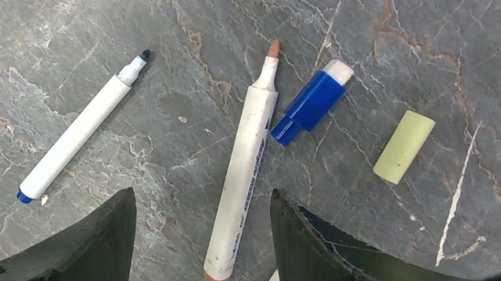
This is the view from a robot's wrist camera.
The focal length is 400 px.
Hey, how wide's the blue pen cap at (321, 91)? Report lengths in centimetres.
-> 1.4 cm
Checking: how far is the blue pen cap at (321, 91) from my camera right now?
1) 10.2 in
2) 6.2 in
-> 2
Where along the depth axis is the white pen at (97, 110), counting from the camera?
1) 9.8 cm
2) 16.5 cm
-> 2
